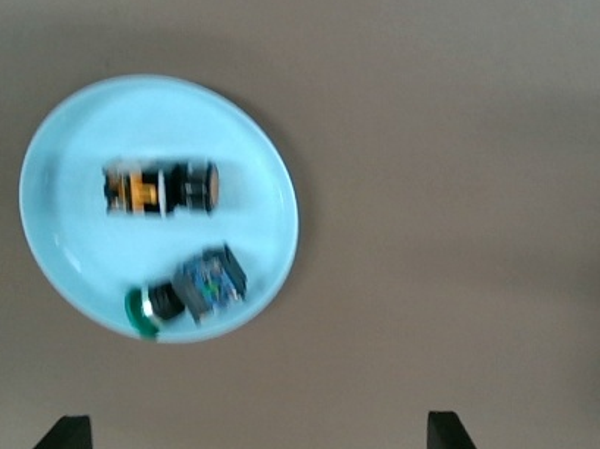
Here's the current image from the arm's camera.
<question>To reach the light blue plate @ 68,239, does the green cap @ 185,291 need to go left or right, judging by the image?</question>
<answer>left</answer>
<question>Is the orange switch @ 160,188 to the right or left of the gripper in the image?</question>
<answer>left</answer>
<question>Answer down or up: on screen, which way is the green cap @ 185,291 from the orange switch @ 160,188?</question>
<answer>down</answer>
